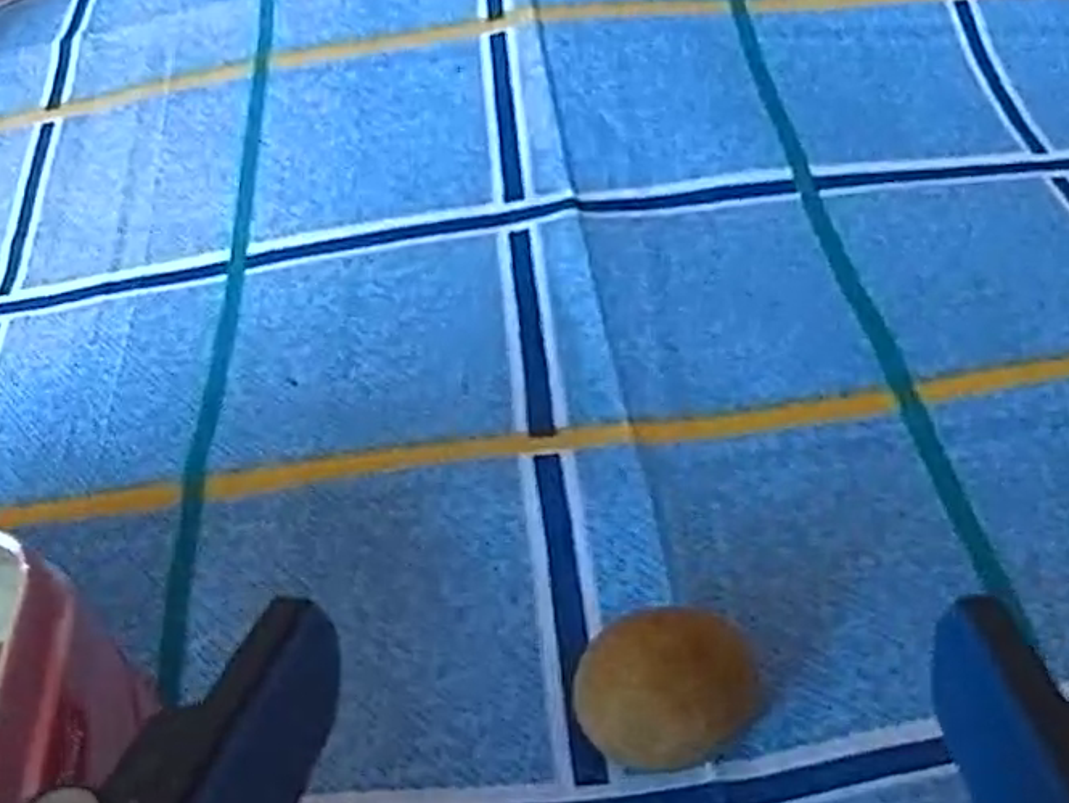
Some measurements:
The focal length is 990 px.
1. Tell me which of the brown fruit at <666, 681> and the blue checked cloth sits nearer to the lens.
brown fruit
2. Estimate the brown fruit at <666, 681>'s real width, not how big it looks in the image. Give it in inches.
1.1
